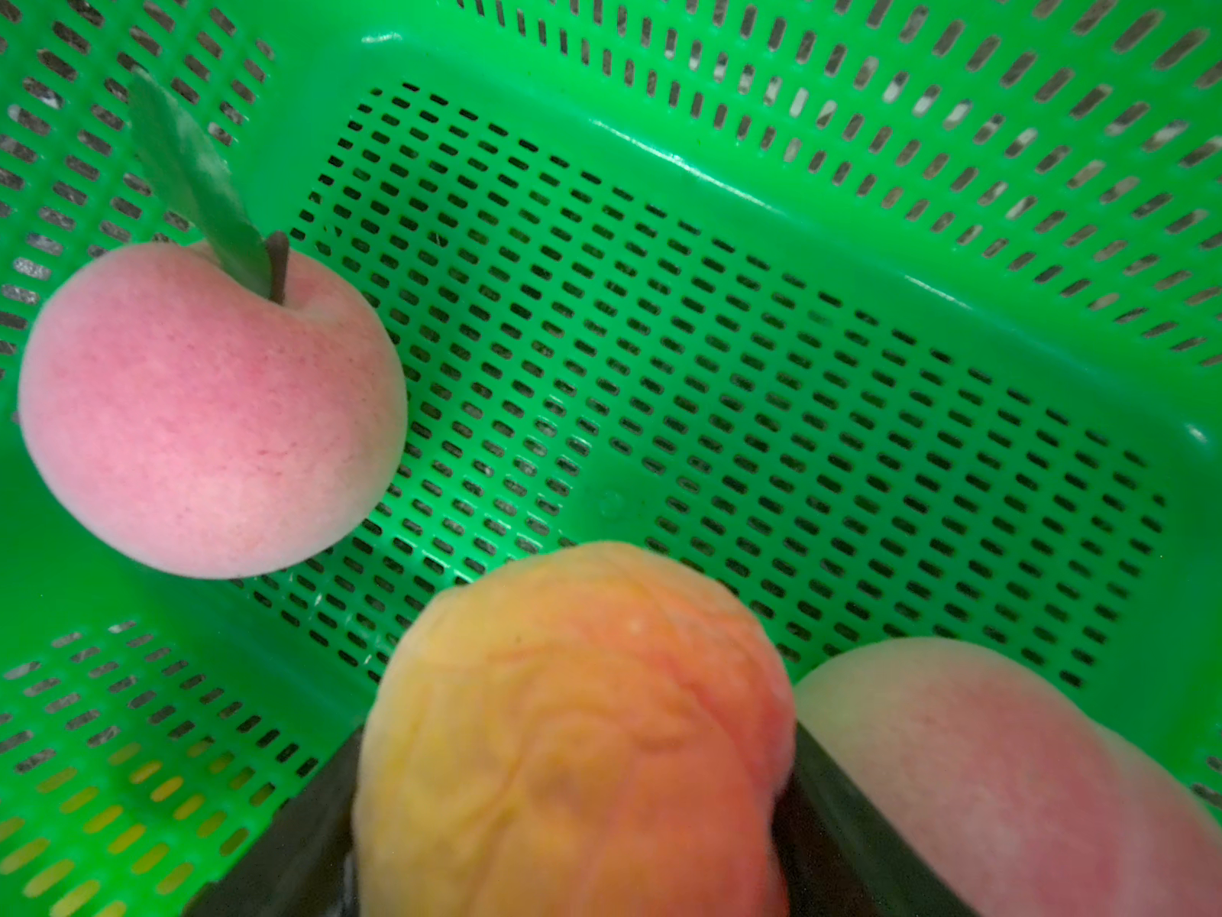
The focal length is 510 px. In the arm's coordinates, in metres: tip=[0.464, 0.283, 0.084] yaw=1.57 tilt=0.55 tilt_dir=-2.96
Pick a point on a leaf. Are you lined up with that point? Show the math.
Leaf: at (203, 184)
Where the gripper would land: (581, 747)
Offset right in the image: about -0.082 m
Offset up in the image: about 0.105 m
Image right, in the arm's axes = (cos(yaw), sin(yaw)) = (cos(1.57), sin(1.57)) = (0.001, 1.000)
Image up, in the arm's axes = (-sin(yaw), cos(yaw)) = (-1.000, 0.001)
Move = offset right * image right + offset up * image up = -0.082 * (0.001, 1.000) + 0.105 * (-1.000, 0.001) = (-0.105, -0.082) m
New position = tip + move = (0.464, 0.283) + (-0.105, -0.082) = (0.359, 0.201) m
Length of the move = sqrt((-0.105)^2 + (-0.082)^2) = 0.133 m
Lined up (within 0.02 m)? 0.133 >= 0.02, so no
